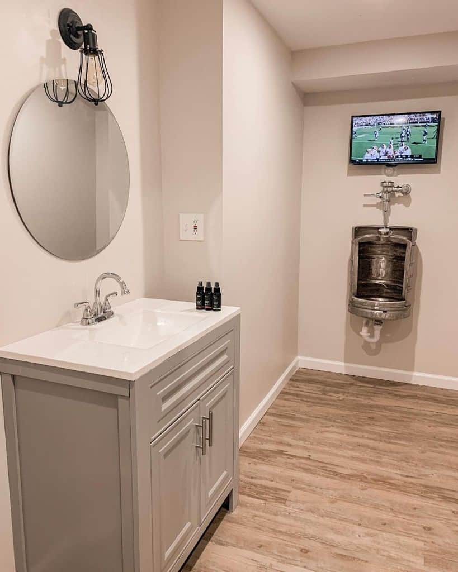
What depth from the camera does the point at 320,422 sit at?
3.17m

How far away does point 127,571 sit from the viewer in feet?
5.09

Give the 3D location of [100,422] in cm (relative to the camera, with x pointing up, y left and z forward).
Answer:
(-42, 39, 151)

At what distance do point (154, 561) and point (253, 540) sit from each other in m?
0.60

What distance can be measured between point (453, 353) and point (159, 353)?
9.36ft

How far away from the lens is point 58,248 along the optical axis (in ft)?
6.12

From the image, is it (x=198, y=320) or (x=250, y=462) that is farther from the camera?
(x=250, y=462)

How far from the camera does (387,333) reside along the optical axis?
384cm

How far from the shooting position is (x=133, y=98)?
7.42ft

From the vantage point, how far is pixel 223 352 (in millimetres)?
2098

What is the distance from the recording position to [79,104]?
1.92 metres

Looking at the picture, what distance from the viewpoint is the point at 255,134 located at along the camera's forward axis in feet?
9.21

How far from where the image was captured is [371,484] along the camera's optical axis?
2504 millimetres

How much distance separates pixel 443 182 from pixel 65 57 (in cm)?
272

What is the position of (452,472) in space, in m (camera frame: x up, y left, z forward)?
(-0.98, -1.18, 2.61)

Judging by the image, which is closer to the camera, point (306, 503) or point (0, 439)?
point (0, 439)

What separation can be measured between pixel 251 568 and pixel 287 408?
1482mm

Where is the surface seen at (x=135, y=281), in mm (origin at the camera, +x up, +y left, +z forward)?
(23, 449, 2369)

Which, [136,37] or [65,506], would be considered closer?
[65,506]

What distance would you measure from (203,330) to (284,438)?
54.7 inches

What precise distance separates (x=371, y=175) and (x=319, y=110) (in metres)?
0.64

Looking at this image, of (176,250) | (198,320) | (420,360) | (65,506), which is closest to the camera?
(65,506)

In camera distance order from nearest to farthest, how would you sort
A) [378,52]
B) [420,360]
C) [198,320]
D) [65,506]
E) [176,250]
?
1. [65,506]
2. [198,320]
3. [176,250]
4. [378,52]
5. [420,360]
